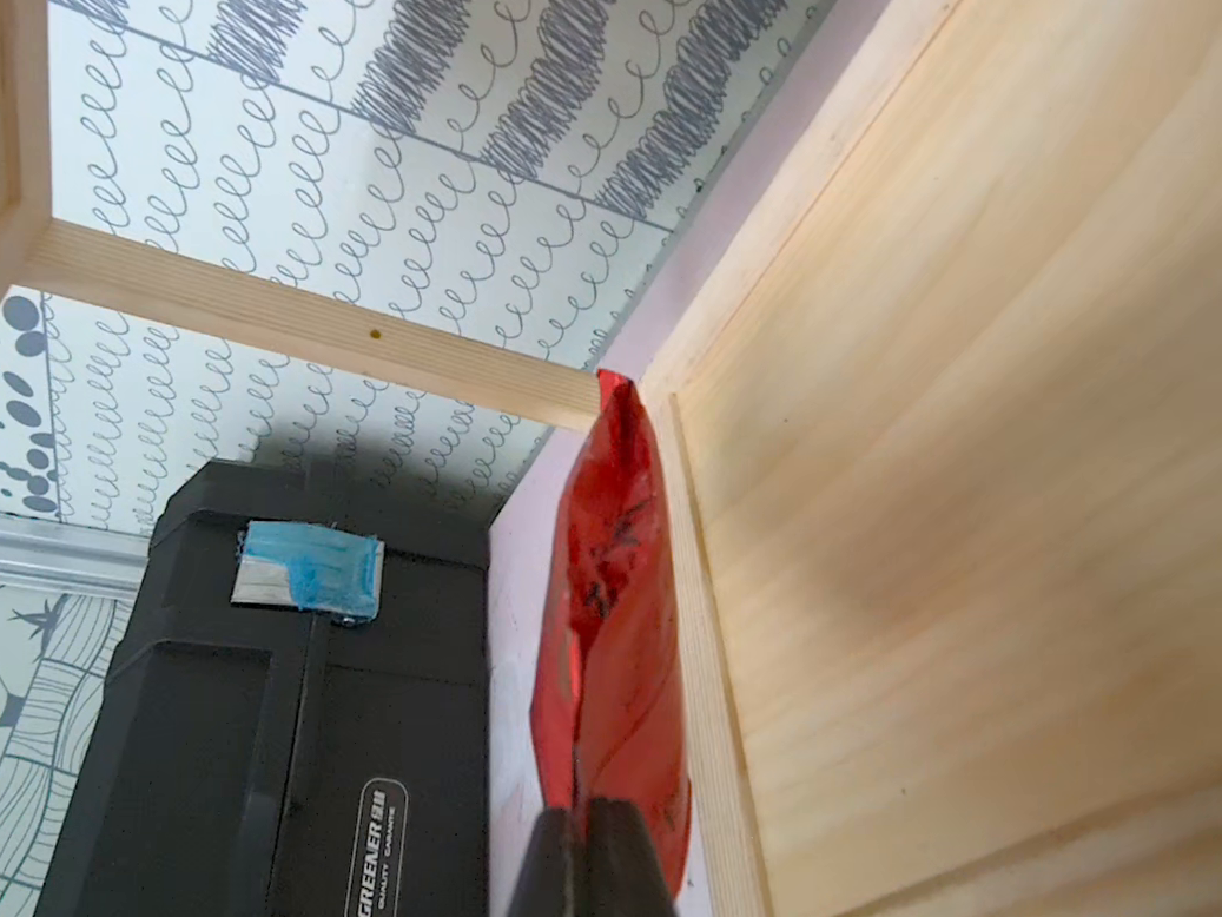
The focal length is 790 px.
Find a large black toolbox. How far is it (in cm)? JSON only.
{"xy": [279, 800], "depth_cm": 33.8}
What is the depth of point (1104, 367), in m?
0.125
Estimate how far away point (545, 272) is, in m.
0.400
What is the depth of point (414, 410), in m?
0.476
